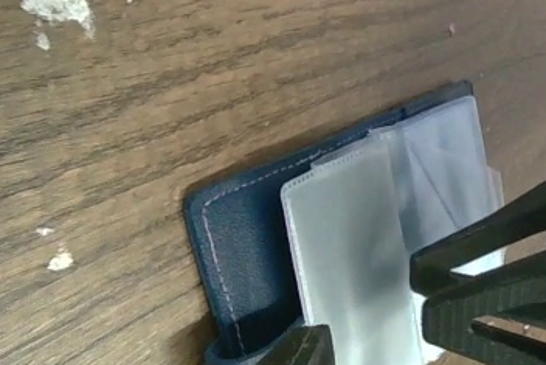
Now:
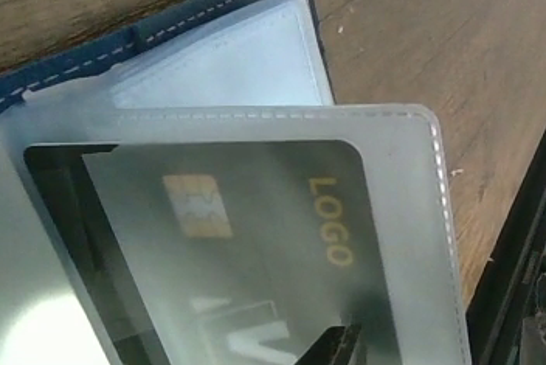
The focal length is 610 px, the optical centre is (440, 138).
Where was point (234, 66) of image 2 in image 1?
[448, 134]
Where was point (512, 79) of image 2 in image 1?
out of view
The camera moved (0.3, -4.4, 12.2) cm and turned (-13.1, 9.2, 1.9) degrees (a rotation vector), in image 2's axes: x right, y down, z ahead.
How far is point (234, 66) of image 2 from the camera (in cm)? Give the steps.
Same point in image 1: (448, 134)
Lens distortion: small
Without the rotation = (448, 134) rotated by (13.1, -9.2, -1.9) degrees = (345, -8)
Shift in x = 345 - 234 = 111 px
Pixels from centre = 345 - 440 = -95 px
Depth = (focal length × move right - pixels from centre × move ahead) / shift = (610 × 0.3 - (-95) × 12.2) / 111 = (183 - (-1159)) / 111 = 1342 / 111 = 12.1 cm
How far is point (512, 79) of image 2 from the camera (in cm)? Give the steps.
Same point in image 1: out of view, so can't triangulate
Depth ≈ 37.1 cm
